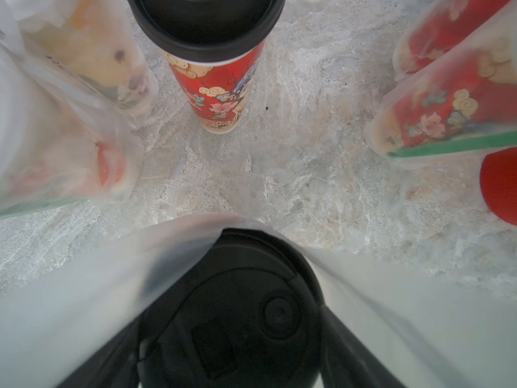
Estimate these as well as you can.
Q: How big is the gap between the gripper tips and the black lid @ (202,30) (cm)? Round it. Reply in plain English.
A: Right now, the black lid @ (202,30) is 13 cm from the gripper tips.
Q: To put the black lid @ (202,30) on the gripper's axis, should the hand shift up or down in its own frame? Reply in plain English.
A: In the end effector's frame, pointing straight at the black lid @ (202,30) requires the gripper to move up.
